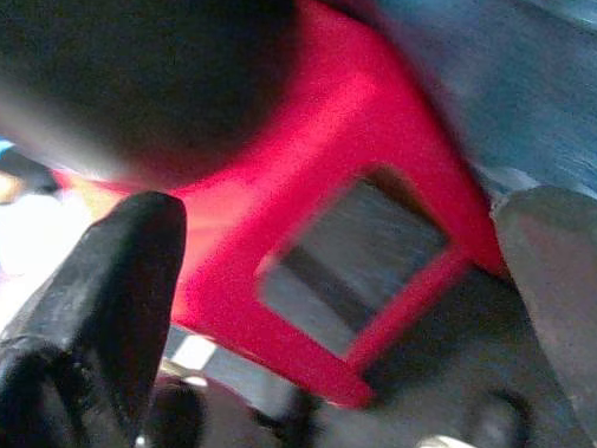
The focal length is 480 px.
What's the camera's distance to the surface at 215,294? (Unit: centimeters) It's about 40.6 centimeters away.
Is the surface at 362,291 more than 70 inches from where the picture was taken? nope
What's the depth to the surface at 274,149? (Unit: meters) The depth is 0.384 meters.
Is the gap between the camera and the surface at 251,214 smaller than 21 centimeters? nope
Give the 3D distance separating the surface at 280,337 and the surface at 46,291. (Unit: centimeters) Best guess: 45.4 centimeters.
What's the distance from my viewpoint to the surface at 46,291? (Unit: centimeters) 6.2 centimeters.
